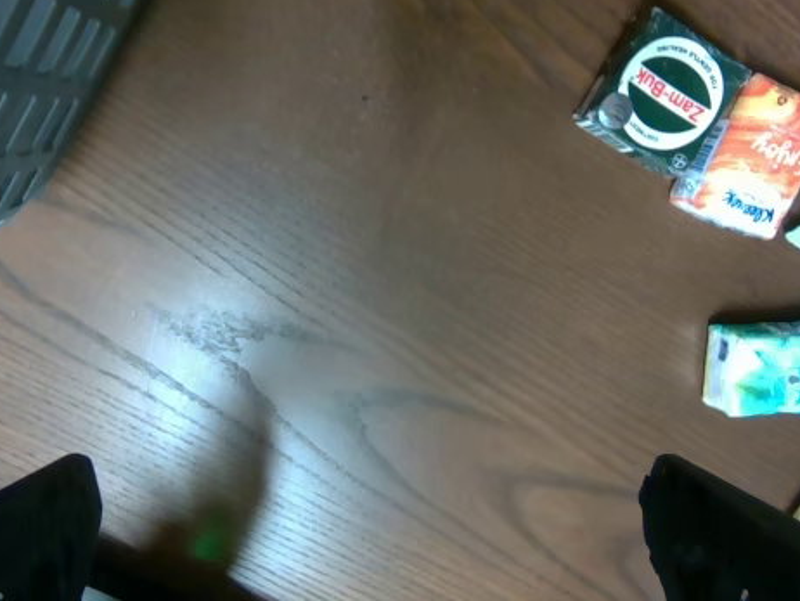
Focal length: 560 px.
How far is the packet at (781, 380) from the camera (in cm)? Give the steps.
Actual size ≈ 5.2 cm
Endpoints: (781, 323), (782, 413)
Size in pixels = √((782 - 781)² + (413 - 323)²) = 90 px
Distance from the camera = focal length · actual size / size in pixels = 560 · 5.2 / 90 = 32.4 cm
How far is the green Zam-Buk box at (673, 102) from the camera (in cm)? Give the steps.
Actual size ≈ 7.0 cm
Endpoints: (609, 60), (720, 134)
Size in pixels = √((720 - 609)² + (134 - 60)²) = 133 px
Distance from the camera = focal length · actual size / size in pixels = 560 · 7.0 / 133 = 29.5 cm
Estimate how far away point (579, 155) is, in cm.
31.7
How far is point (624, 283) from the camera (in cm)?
33.5
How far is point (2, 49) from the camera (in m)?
0.183
